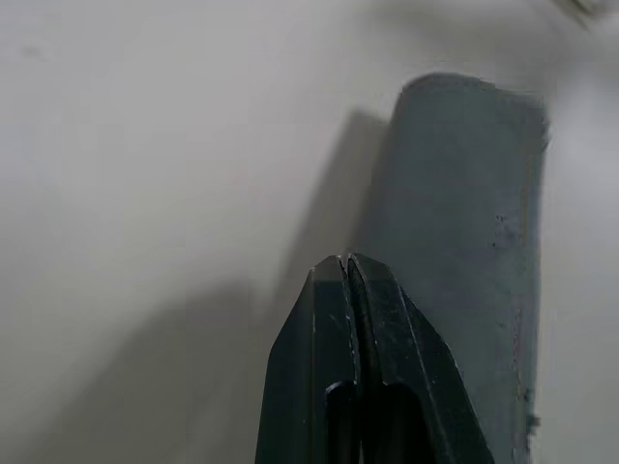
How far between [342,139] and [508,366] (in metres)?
0.110

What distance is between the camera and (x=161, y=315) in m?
0.118

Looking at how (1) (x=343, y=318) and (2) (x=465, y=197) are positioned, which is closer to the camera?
(1) (x=343, y=318)

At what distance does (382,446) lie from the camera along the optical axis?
0.199 feet

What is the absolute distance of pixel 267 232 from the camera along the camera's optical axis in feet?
0.456

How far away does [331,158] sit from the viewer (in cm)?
16.2

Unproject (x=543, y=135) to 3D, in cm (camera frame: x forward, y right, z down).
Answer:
(13.8, 8.5, -3.6)

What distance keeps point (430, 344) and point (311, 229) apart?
0.084 m

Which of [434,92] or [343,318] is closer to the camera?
[343,318]

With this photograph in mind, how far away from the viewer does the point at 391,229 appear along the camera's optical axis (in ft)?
0.370

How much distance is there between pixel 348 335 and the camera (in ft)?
0.214

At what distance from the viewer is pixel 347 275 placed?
84 millimetres

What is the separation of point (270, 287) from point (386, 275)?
5.9cm

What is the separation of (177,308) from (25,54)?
0.120 metres

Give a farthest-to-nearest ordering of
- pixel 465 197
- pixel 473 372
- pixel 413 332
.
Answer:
pixel 465 197 → pixel 473 372 → pixel 413 332

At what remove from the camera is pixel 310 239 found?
0.467 feet

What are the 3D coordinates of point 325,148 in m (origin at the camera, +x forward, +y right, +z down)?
(0.163, 0.006, -0.036)

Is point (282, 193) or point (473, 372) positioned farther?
point (282, 193)

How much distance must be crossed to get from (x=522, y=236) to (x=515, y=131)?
0.140ft

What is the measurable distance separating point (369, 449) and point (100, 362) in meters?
0.084

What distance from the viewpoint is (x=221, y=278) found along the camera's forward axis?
127mm

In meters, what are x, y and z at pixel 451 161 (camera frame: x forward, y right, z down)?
(0.127, 0.047, -0.024)

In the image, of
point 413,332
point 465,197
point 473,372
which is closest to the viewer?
point 413,332
